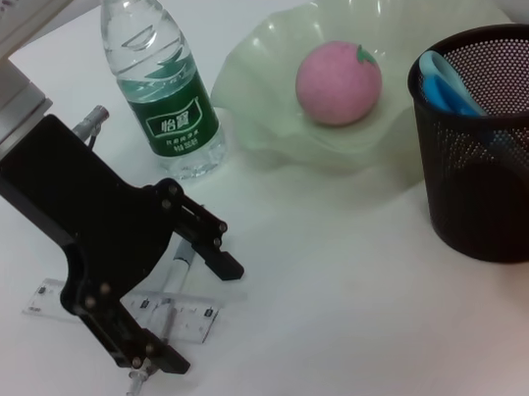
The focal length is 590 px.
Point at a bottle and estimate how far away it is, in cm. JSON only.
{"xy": [146, 47], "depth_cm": 40.8}
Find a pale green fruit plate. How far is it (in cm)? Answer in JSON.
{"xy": [396, 19], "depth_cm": 49.9}
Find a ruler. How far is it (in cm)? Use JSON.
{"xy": [196, 313], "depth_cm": 36.0}
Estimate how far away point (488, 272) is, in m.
0.33
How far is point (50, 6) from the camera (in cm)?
24.4
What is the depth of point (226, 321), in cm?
35.8
